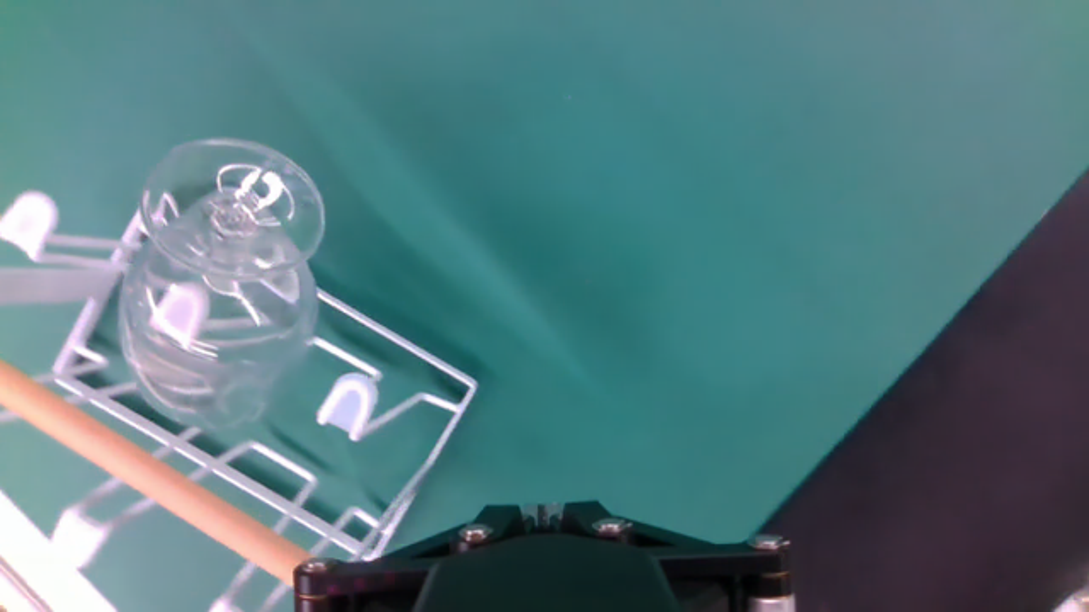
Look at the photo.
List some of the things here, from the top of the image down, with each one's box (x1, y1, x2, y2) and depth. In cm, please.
clear wine glass: [119, 139, 325, 430]; 33.4 cm
white wire dish rack: [0, 192, 476, 612]; 46.6 cm

